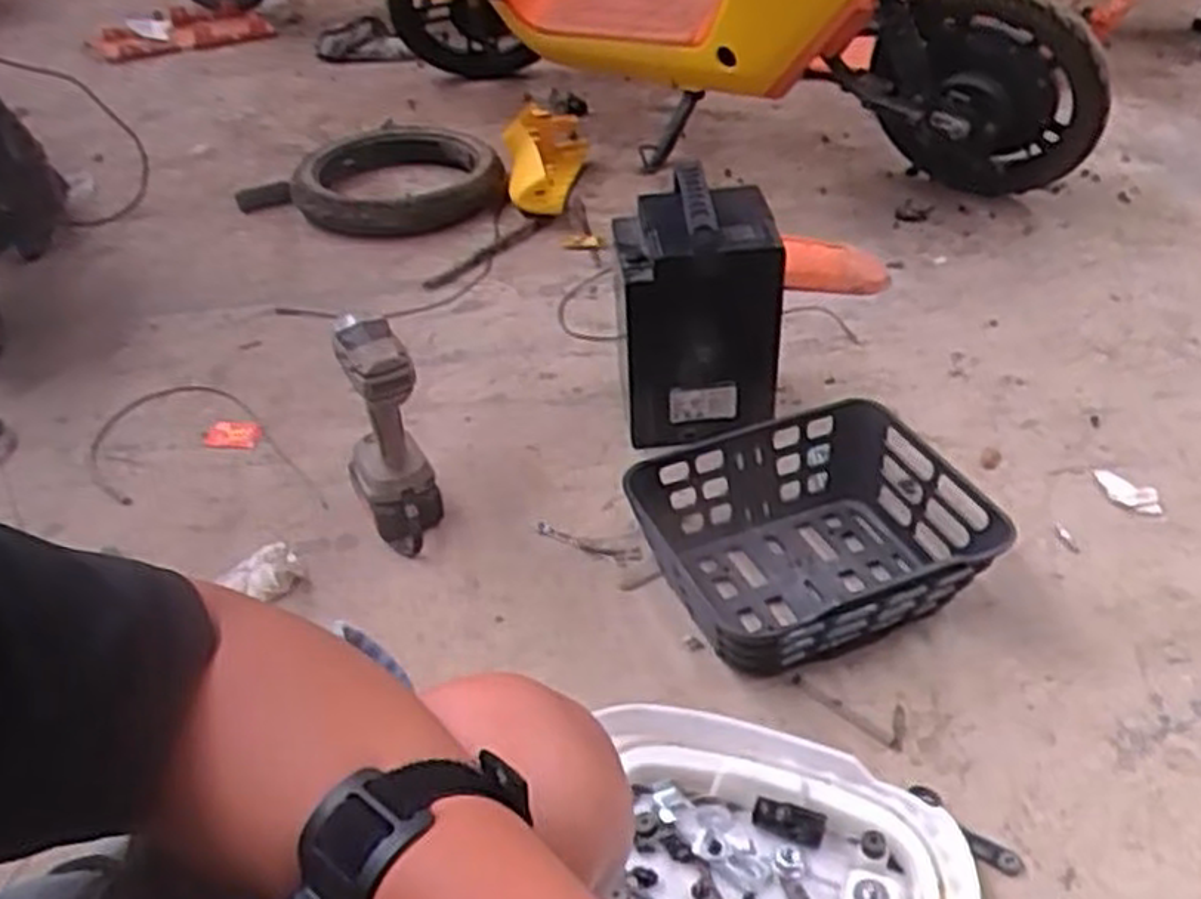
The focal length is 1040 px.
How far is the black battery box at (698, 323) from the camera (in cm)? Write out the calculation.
Endpoints: (690, 161), (709, 438)
Real size ≈ 32.3 cm
Size in pixels = √((709 - 690)² + (438 - 161)²) = 278 px
Depth = focal length × real size / size in pixels = 1040 × 32.3 / 278 = 120.8 cm
